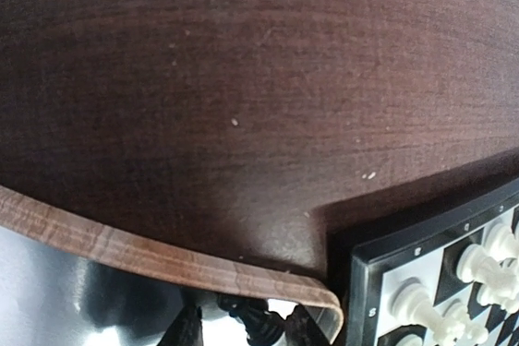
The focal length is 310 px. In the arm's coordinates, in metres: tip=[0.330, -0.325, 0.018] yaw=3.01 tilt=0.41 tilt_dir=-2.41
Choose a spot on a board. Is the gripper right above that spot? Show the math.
Board: pixel (422, 253)
Spot straight below the gripper: (242, 314)
Error right in the image ≈ 0.067 m
Error up in the image ≈ 0.017 m
Image right, in the arm's axes = (cos(yaw), sin(yaw)) = (cos(3.01), sin(3.01)) = (-0.991, 0.131)
Image up, in the arm's axes = (-sin(yaw), cos(yaw)) = (-0.131, -0.991)
Move = error right × image right + error up × image up = 0.067 × (-0.991, 0.131) + 0.017 × (-0.131, -0.991) = (-0.069, -0.008) m
Goal = tip + move = (0.330, -0.325) + (-0.069, -0.008) = (0.261, -0.333) m
Distance to move = √((-0.069)² + (-0.008)²) = 0.069 m
Lined up (within 0.02 m)? 0.069 ≥ 0.02, so no
